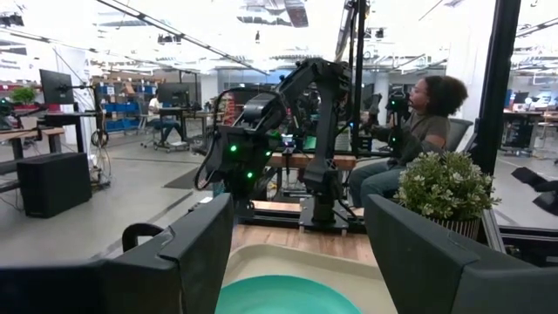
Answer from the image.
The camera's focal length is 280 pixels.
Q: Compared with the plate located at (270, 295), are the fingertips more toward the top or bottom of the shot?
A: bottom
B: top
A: B
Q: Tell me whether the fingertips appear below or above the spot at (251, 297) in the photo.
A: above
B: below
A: A
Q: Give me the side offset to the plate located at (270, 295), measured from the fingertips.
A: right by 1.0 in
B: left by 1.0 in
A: B
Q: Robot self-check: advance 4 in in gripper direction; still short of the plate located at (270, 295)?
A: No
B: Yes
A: B
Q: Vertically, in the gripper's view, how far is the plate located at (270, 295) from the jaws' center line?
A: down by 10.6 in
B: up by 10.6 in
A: A
